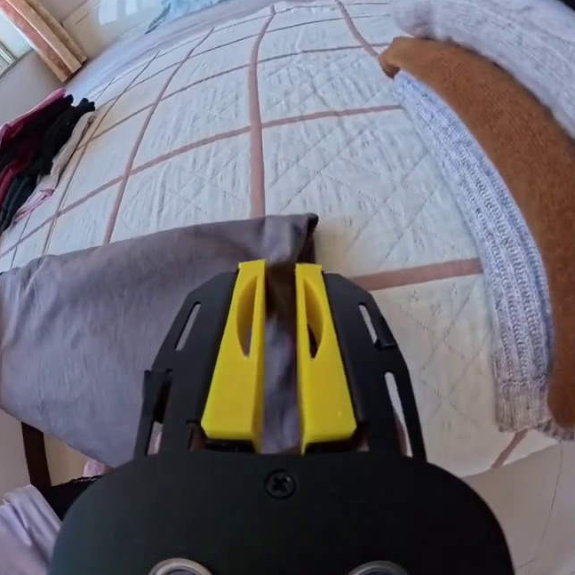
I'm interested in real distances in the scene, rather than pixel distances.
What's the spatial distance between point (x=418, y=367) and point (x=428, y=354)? It comes to 1.0 centimeters.
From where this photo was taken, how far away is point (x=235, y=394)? 6.6 centimeters.
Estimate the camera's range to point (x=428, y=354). Looks like 13.3 centimeters.
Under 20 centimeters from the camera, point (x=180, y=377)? Yes.
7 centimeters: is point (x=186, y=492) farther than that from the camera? No.
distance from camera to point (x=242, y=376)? Roughly 7.0 centimeters.
